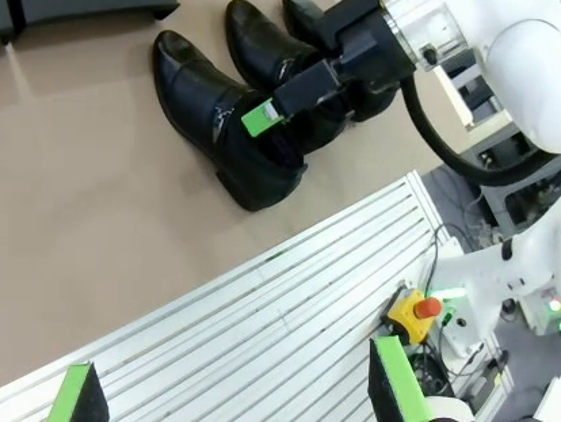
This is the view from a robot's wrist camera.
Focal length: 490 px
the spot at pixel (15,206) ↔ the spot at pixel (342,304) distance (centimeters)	58.1
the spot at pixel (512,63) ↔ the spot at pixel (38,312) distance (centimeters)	51.1
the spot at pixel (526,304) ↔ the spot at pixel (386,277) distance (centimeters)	221.1
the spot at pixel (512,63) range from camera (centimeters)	39.8
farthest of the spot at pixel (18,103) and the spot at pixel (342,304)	spot at pixel (342,304)
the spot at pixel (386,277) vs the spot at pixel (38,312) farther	spot at pixel (386,277)
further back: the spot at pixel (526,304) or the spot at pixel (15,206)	spot at pixel (526,304)
